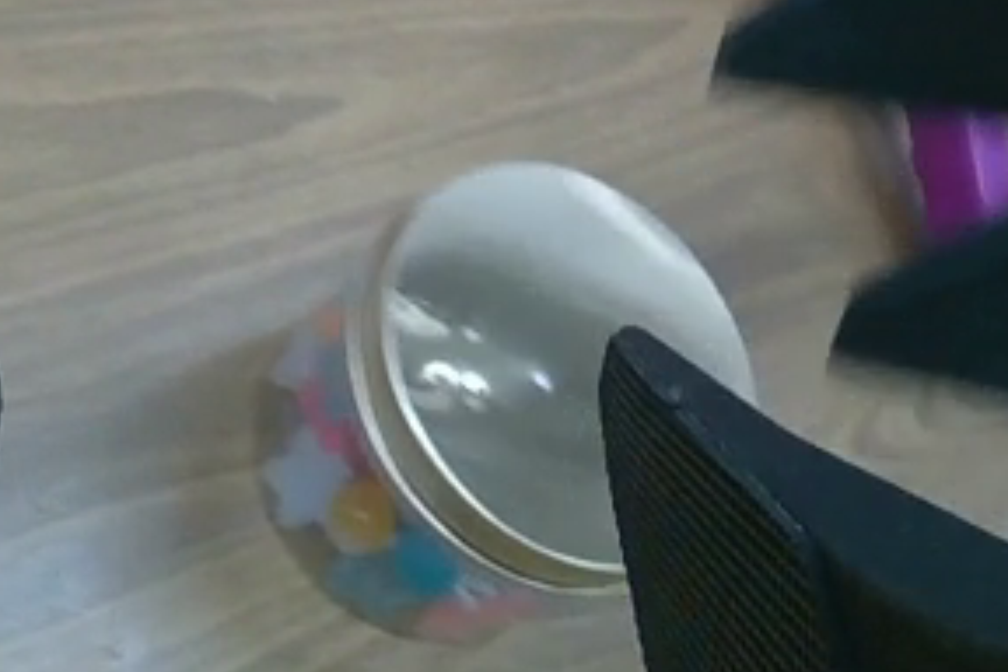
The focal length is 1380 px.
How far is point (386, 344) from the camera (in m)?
0.24
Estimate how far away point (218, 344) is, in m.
0.30
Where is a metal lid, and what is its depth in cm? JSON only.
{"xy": [505, 278], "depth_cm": 25.9}
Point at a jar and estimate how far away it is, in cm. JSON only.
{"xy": [435, 491], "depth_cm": 23.6}
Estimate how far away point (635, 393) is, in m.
0.14
